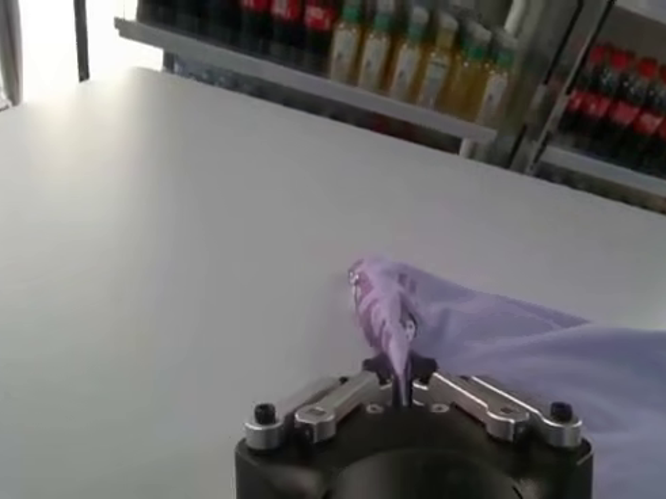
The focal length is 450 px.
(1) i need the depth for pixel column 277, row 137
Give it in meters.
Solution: 0.465
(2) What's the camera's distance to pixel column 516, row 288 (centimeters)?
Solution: 34.0
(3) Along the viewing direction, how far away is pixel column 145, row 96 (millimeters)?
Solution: 462
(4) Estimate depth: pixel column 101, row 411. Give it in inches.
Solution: 7.1
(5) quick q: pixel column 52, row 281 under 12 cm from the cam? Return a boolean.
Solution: False
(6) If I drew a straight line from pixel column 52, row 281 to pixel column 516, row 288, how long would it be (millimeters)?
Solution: 303
